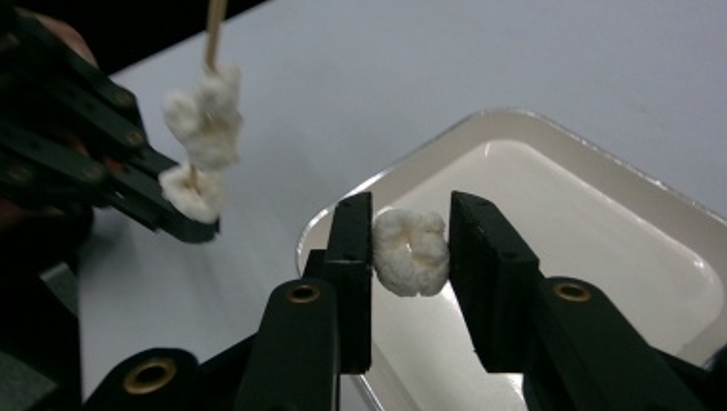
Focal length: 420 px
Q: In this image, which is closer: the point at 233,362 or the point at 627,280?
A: the point at 233,362
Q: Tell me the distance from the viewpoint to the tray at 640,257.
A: 17.2 centimetres
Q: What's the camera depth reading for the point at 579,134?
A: 22.6 centimetres
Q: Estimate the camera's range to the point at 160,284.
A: 23.8 centimetres
